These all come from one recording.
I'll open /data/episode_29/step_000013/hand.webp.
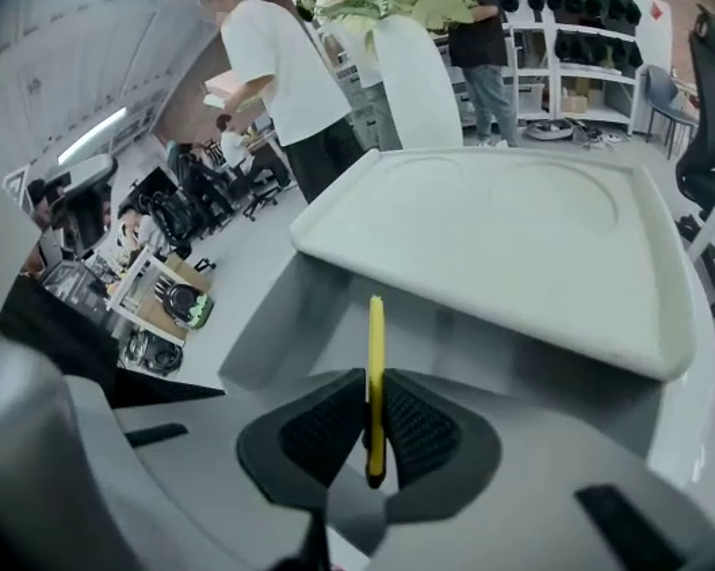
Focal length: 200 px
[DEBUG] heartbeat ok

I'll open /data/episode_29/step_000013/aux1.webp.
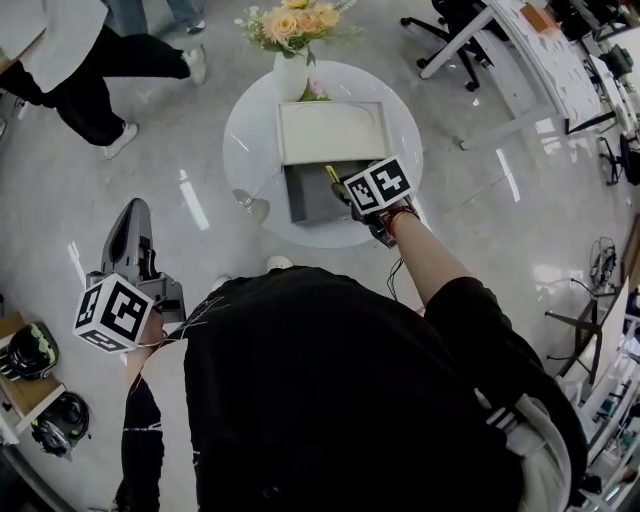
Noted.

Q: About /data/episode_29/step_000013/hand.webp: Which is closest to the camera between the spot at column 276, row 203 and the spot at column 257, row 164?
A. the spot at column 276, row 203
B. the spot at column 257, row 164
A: B.
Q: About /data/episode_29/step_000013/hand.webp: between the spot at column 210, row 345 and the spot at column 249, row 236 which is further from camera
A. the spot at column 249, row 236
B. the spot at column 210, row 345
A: A.
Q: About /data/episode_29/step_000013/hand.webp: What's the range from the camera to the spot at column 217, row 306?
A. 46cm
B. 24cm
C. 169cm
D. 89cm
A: C.
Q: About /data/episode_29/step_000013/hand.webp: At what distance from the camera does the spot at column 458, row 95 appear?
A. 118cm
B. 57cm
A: A.
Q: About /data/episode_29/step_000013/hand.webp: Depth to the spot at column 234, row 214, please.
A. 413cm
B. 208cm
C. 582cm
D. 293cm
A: D.
